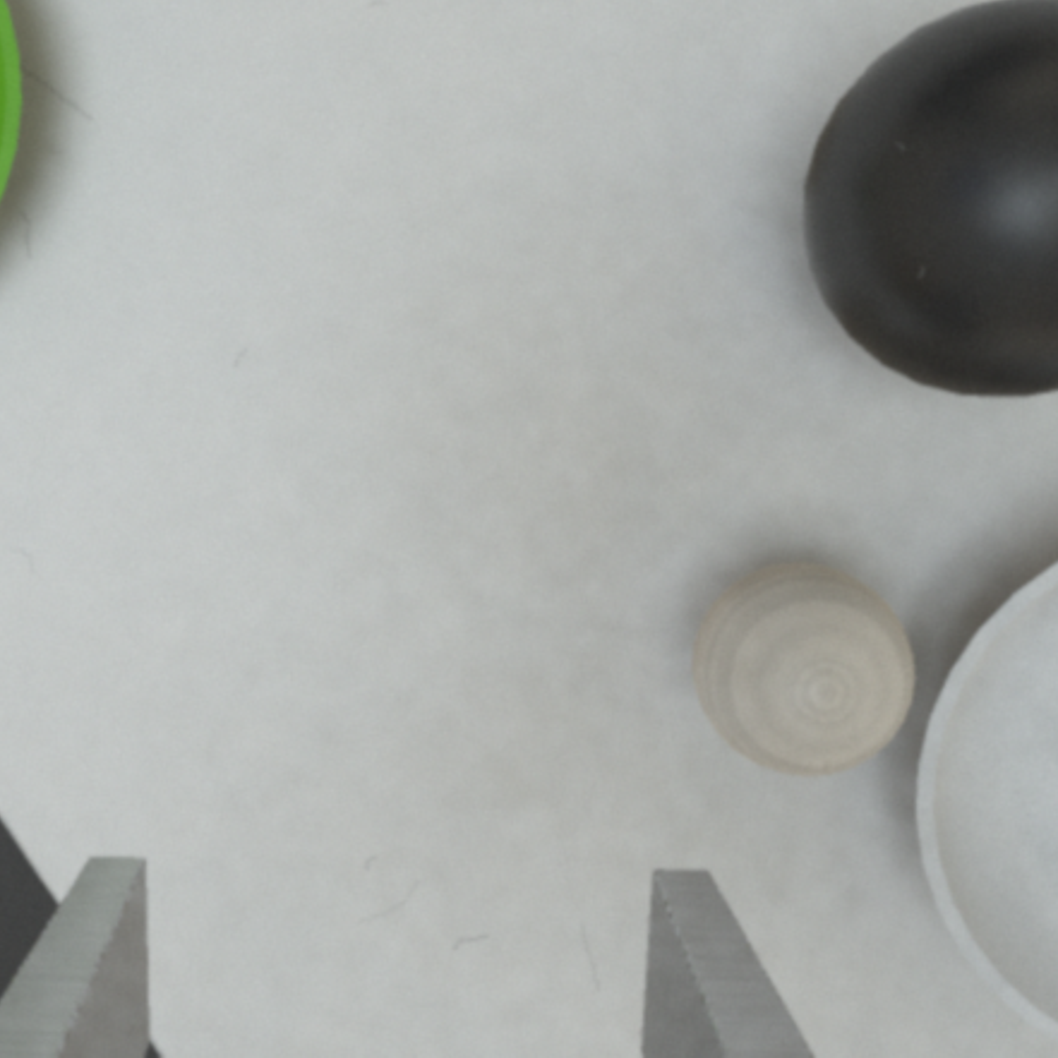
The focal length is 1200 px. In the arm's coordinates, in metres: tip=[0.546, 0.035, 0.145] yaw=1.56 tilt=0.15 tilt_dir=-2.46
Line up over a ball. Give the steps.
Ball: pixel (802, 670)
Where the gripper would land: (454, 703)
Offset right in the image ≈ 0.063 m
Offset up in the image ≈ 0.019 m
Image right, in the arm's axes = (cos(yaw), sin(yaw)) = (cos(1.56), sin(1.56)) = (0.011, 1.000)
Image up, in the arm's axes = (-sin(yaw), cos(yaw)) = (-1.000, 0.011)
Move = offset right * image right + offset up * image up = 0.063 * (0.011, 1.000) + 0.019 * (-1.000, 0.011) = (-0.018, 0.063) m
Goal = tip + move = (0.546, 0.035) + (-0.018, 0.063) = (0.528, 0.098) m
Distance to move = sqrt((-0.018)^2 + 0.063^2) = 0.066 m
Already lined up (within 0.02 m)? 0.066 >= 0.02, so no
